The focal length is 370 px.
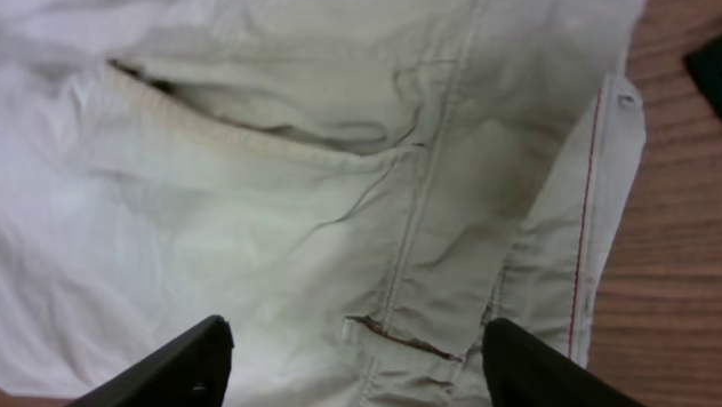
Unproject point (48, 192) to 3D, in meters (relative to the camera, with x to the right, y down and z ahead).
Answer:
(-0.240, -0.008, 0.279)

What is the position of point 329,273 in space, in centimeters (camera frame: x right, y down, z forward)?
(-2.0, 4.4, 23.1)

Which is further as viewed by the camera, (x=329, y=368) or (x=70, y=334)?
(x=70, y=334)

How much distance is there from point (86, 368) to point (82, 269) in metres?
0.080

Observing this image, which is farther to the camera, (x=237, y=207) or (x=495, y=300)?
(x=237, y=207)

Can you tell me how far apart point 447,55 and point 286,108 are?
9.7 cm

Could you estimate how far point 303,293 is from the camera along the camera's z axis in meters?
0.237

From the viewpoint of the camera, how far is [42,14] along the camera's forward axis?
257 millimetres

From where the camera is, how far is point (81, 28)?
0.251 m

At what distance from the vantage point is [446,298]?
8.40 inches

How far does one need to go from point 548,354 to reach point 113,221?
0.961ft

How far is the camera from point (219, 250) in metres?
0.247

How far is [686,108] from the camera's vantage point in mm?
174

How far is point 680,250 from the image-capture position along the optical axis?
0.182 metres

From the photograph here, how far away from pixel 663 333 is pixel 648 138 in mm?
99

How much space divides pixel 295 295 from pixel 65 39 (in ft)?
0.793

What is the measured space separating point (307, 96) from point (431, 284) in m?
0.131

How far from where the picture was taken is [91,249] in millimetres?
275

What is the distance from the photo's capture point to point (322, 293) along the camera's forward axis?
0.234 m

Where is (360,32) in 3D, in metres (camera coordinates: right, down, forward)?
(0.000, -0.096, 0.207)

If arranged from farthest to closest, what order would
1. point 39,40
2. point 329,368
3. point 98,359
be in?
1. point 98,359
2. point 39,40
3. point 329,368

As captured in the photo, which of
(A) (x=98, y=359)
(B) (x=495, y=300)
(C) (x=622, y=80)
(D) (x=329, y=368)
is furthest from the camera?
(A) (x=98, y=359)

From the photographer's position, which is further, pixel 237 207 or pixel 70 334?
pixel 70 334
